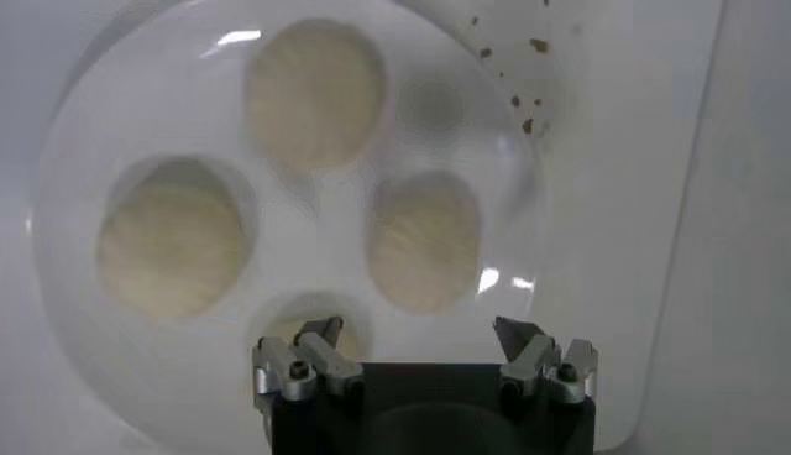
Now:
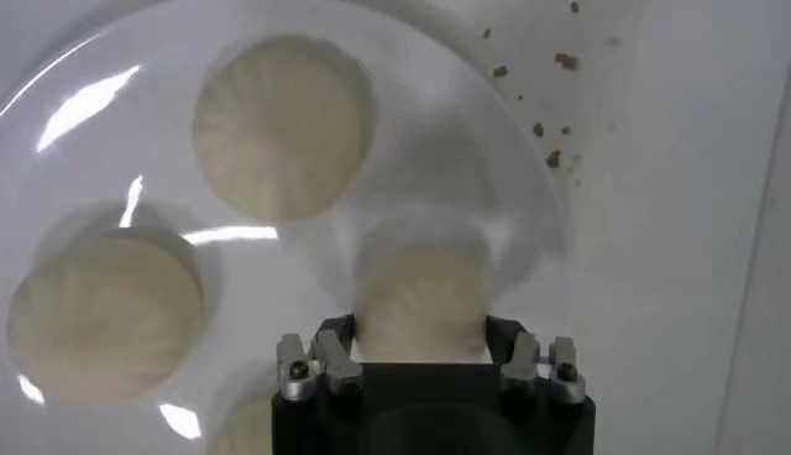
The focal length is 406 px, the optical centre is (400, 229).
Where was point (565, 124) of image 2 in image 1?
[537, 97]
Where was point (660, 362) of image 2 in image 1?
[609, 296]
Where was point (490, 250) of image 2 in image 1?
[475, 200]
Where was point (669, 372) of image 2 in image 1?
[616, 304]
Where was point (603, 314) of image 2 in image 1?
[565, 255]
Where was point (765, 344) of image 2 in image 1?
[690, 280]
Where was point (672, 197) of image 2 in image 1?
[621, 159]
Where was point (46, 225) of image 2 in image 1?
[113, 174]
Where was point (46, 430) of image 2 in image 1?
[113, 347]
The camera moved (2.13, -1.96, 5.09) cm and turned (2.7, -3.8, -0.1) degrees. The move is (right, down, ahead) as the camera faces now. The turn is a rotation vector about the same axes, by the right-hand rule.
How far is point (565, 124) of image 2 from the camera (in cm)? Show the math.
Match in image 1: (537, 97)
Lens distortion: small
Corrected for the turn = (537, 97) rotated by (-2.7, 3.8, 0.1) degrees = (566, 115)
Shift in y = 115 - 124 = -9 px, too small to triangulate
Estimated depth ≈ 24.2 cm
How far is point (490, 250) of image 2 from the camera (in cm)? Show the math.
Match in image 1: (475, 200)
Lens distortion: small
Corrected for the turn = (475, 200) rotated by (-2.7, 3.8, 0.1) degrees = (503, 219)
Shift in y = 219 - 250 = -31 px
Pixels from centre = 219 - 229 = -10 px
Depth = (focal length * move down - pixels from centre * move ahead) / shift = (406 * (-1.96) - (-10) * 5.09) / (-31) = (-795.76 - (-50.9)) / (-31) = -744.86 / (-31) = 24.0 cm
